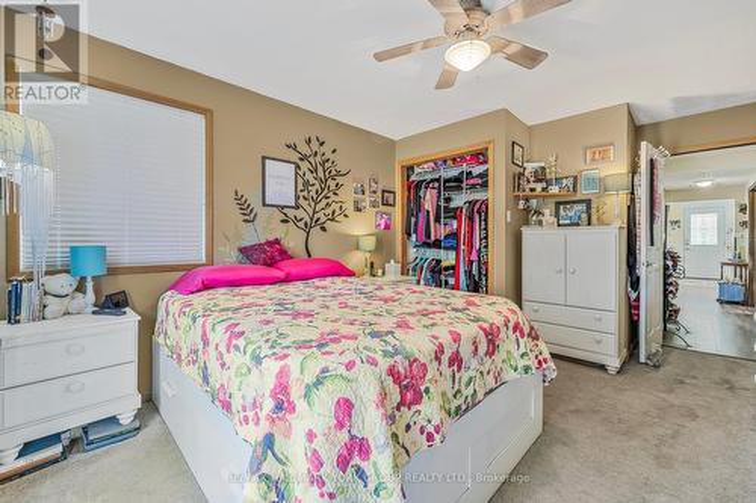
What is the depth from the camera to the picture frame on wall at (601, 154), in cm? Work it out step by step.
Edges: (584, 156), (614, 153)
True size parallel to the image plane: about 30.4 cm
Size in pixels = sqrt((614 - 584)^2 + (156 - 153)^2) = 30 px
Focal length: about 330 px
Depth = focal length * true size / size in pixels = 330 * 30.4 / 30 = 334.4 cm
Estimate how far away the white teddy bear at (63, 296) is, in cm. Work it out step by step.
Edges: (63, 273), (63, 315)
True size parallel to the image plane: about 24.9 cm
Size in pixels = 315 - 273 = 42 px
Depth = focal length * true size / size in pixels = 330 * 24.9 / 42 = 195.6 cm
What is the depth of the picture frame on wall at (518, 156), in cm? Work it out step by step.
Edges: (518, 142), (517, 167)
True size parallel to the image plane: about 27.4 cm
Size in pixels = sqrt((518 - 517)^2 + (167 - 142)^2) = 25 px
Depth = focal length * true size / size in pixels = 330 * 27.4 / 25 = 361.7 cm
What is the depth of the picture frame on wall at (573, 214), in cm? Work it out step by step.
Edges: (555, 212), (591, 212)
True size parallel to the image plane: about 39.0 cm
Size in pixels = 591 - 555 = 36 px
Depth = focal length * true size / size in pixels = 330 * 39.0 / 36 = 357.5 cm
